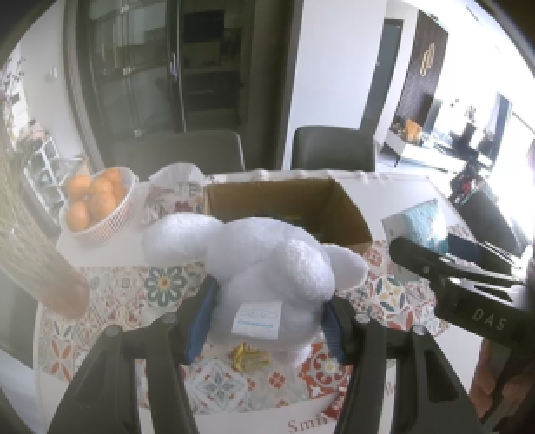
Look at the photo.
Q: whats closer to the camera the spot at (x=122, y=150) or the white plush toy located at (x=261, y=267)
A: white plush toy located at (x=261, y=267)
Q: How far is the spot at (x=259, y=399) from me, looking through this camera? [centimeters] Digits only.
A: 23.8
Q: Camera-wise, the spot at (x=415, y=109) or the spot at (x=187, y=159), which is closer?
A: spot at (x=187, y=159)
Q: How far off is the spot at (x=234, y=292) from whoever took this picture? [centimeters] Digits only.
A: 9.6
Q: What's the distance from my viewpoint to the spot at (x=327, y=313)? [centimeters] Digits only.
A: 8.8
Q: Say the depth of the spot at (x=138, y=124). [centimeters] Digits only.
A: 115.7
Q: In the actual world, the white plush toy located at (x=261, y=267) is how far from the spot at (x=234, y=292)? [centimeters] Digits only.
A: 1.8
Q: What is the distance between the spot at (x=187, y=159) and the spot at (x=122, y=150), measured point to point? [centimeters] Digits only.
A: 123.1
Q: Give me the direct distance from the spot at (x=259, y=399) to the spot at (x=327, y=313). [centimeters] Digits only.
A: 27.7
